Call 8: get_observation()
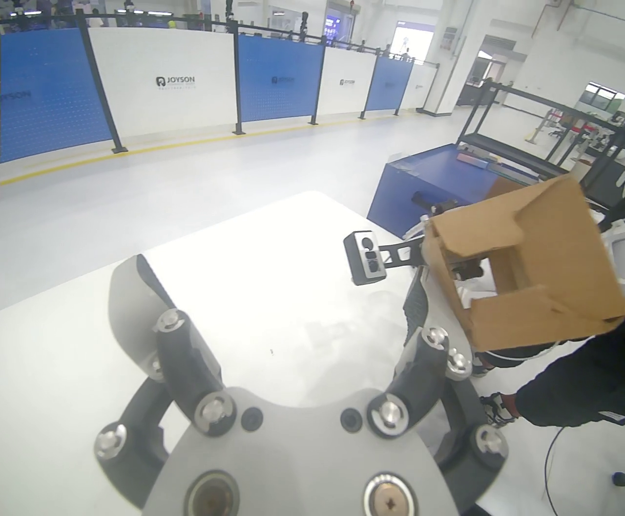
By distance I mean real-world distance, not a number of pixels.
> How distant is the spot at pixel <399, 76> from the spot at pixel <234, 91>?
About 3.45 meters
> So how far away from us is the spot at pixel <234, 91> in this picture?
About 2.86 meters
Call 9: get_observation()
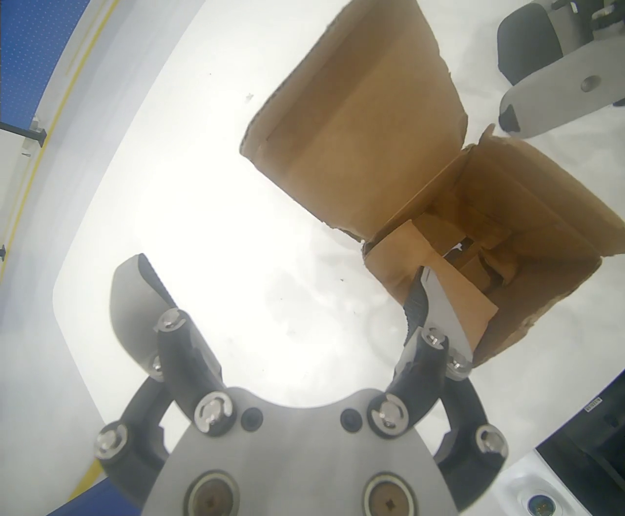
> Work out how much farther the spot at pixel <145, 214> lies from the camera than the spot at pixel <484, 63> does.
About 0.16 meters
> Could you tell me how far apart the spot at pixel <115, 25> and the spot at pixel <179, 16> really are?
About 0.85 meters
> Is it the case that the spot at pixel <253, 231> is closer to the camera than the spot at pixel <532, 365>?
No
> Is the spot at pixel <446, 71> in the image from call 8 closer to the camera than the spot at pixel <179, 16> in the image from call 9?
No
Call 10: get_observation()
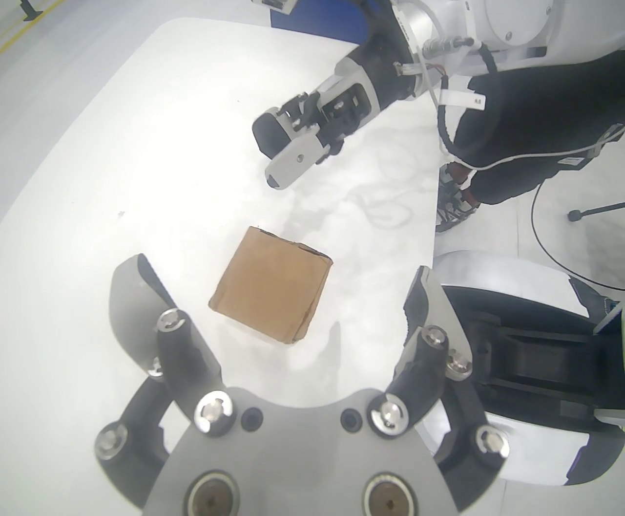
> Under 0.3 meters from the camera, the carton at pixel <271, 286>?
Yes
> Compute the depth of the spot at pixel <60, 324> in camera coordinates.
About 0.26 meters
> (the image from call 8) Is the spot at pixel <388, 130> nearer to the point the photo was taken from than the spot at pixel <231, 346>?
No
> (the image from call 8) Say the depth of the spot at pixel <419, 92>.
About 5.02 meters
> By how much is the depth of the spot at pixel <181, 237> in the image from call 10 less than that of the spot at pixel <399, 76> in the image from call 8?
4.09 meters
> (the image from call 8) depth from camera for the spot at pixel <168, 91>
About 2.45 meters
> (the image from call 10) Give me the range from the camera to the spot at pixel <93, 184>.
About 0.32 meters
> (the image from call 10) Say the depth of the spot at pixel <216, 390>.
About 0.07 meters
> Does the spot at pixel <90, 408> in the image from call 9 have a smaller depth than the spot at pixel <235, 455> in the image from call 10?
No
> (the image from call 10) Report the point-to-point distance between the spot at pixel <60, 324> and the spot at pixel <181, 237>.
About 0.17 meters
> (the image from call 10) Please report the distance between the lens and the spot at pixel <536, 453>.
About 0.47 meters
